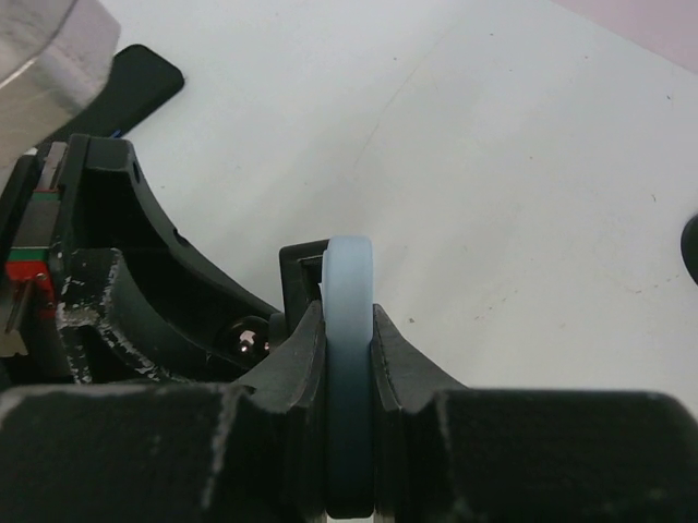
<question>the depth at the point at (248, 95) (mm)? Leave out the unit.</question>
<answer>441</answer>
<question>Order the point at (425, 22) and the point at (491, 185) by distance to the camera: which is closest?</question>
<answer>point at (491, 185)</answer>
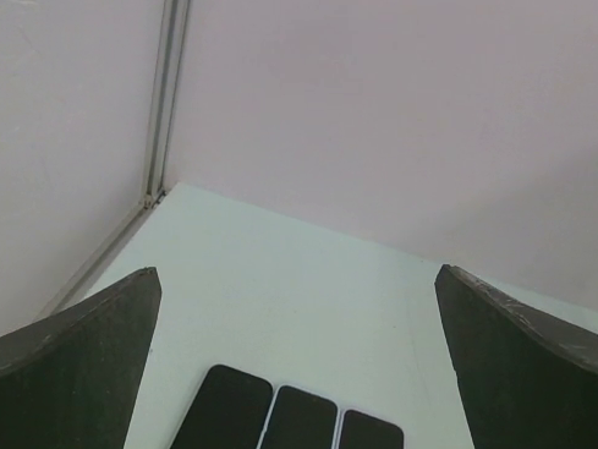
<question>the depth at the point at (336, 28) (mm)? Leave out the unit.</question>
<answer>698</answer>
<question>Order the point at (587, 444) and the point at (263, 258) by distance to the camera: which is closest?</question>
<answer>point at (587, 444)</answer>
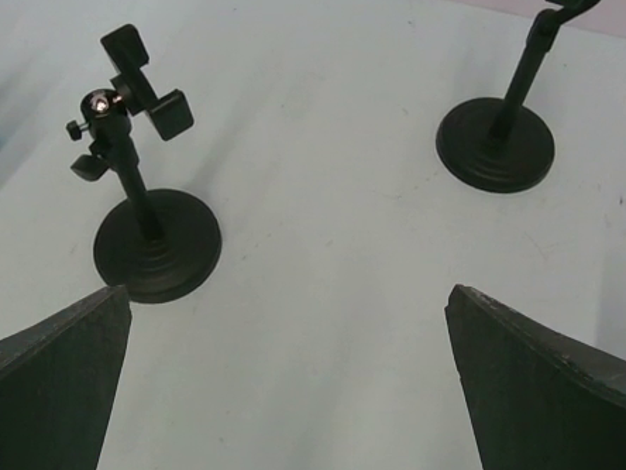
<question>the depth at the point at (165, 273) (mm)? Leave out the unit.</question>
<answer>463</answer>
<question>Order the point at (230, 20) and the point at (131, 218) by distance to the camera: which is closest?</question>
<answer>point at (131, 218)</answer>
